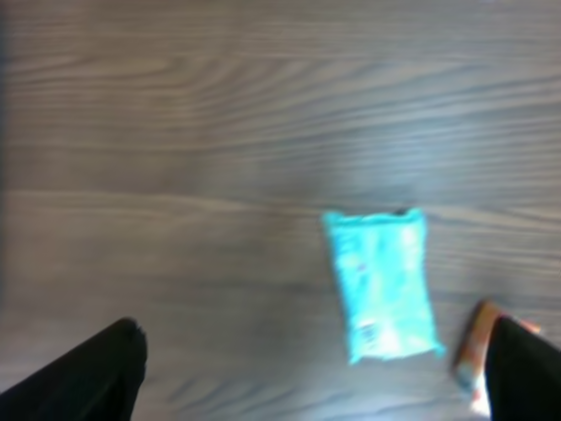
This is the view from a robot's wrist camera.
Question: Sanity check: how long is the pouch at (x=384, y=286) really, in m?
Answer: 0.119 m

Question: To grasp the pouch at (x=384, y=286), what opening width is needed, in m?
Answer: 0.069 m

